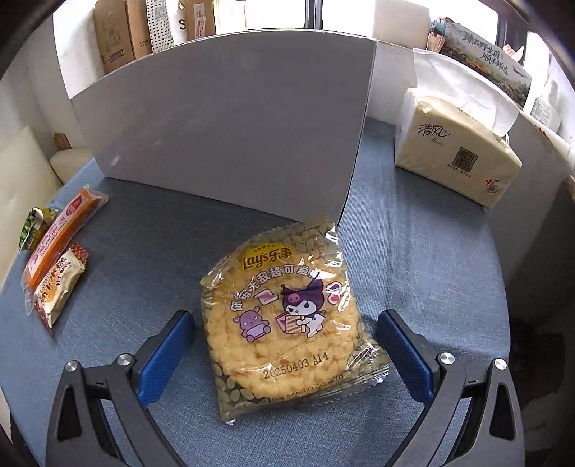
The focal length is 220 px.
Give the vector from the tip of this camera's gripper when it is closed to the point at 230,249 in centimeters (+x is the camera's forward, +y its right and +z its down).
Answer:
(1.2, -3.6, -3.6)

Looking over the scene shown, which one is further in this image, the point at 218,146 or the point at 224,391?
the point at 218,146

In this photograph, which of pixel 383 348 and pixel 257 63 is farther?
pixel 383 348

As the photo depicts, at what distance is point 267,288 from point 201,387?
0.215 feet

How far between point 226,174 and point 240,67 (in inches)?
2.91

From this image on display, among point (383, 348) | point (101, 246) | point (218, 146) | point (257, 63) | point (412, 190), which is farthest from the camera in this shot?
point (412, 190)

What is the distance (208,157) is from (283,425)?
6.38 inches

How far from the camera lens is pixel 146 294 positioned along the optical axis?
122 mm

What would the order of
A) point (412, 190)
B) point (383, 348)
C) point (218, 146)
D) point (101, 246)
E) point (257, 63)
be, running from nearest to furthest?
point (257, 63)
point (383, 348)
point (218, 146)
point (101, 246)
point (412, 190)

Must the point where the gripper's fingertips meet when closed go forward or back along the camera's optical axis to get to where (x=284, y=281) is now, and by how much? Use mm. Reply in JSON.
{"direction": "back", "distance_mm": 23}

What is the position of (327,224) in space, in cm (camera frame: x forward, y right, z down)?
(13.0, 2.6, -1.4)

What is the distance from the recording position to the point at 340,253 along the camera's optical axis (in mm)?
118

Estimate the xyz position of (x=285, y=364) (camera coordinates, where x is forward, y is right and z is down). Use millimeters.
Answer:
(86, 1, 50)

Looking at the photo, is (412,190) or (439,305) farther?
(412,190)

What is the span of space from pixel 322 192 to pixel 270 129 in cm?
4.7

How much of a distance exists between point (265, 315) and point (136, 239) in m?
0.124

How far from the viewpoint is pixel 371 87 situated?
231mm

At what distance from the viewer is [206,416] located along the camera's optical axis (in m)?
0.085

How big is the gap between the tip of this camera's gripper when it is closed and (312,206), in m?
0.066

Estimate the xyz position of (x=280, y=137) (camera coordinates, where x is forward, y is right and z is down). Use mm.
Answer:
(104, -2, -57)

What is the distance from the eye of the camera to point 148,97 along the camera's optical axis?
98 millimetres

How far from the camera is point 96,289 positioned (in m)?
0.122

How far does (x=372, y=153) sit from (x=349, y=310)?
183 mm

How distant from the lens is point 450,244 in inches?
5.65

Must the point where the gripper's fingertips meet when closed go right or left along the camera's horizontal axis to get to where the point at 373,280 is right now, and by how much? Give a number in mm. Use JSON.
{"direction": "right", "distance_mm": 55}

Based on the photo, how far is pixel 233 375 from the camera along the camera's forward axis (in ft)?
0.273

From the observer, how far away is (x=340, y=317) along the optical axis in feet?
0.324
